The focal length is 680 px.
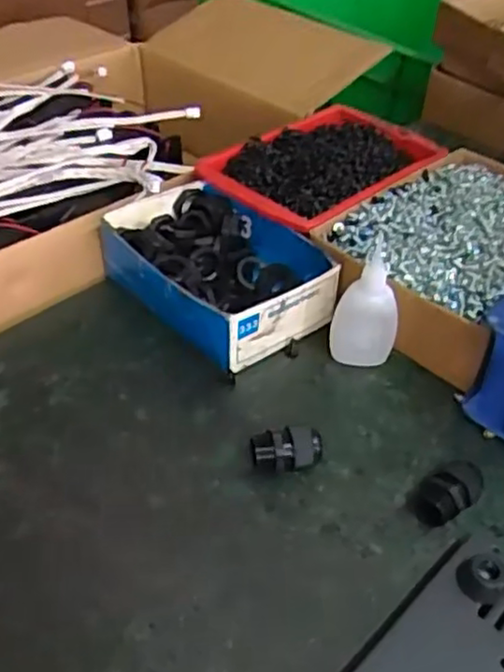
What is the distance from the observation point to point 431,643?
32.1 cm

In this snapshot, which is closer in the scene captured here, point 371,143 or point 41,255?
point 41,255

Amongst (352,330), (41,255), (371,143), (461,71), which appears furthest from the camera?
(461,71)

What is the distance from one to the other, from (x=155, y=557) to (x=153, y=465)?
62 mm

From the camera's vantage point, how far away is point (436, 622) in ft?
1.085

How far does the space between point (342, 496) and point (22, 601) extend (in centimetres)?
18.6

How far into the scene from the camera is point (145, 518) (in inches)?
15.32

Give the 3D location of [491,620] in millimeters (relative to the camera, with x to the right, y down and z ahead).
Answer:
(122, 144, 332)

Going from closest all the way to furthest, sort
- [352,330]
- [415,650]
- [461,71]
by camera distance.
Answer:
[415,650]
[352,330]
[461,71]

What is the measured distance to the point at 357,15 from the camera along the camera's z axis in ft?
4.447

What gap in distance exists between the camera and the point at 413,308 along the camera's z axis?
1.547 ft

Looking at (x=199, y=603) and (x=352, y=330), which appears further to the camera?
(x=352, y=330)

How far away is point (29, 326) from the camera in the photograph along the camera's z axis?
0.520m

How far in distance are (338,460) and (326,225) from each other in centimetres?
18.7

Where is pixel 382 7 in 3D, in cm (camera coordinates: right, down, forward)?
(24.6, -61.0, 133.7)

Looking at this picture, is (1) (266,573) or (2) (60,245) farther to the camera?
(2) (60,245)

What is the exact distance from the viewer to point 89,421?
1.443 feet

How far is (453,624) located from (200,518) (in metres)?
0.150

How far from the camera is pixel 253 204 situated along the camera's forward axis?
551mm

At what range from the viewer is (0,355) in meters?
0.489

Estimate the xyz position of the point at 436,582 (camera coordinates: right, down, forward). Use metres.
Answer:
(0.098, 0.131, 0.348)

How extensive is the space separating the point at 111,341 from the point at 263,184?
0.174 metres

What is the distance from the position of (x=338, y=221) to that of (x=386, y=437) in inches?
6.94
